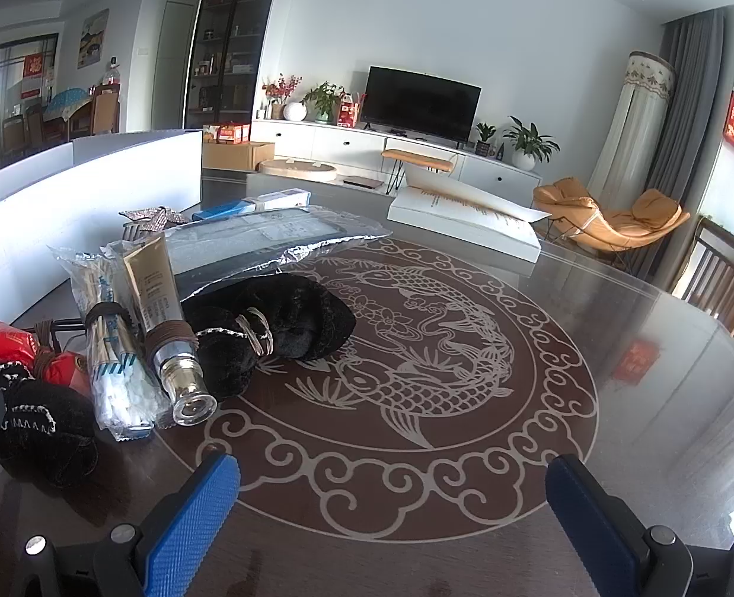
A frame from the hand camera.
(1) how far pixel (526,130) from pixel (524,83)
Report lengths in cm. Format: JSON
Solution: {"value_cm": 48.4}
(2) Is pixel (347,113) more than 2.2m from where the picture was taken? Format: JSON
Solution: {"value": true}
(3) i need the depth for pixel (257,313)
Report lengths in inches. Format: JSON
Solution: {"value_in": 7.5}
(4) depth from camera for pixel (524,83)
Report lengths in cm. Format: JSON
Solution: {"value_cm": 276.1}
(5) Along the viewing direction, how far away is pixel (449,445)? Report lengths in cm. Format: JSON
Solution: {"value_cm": 17.7}
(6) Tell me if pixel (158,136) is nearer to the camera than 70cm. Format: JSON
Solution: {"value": true}
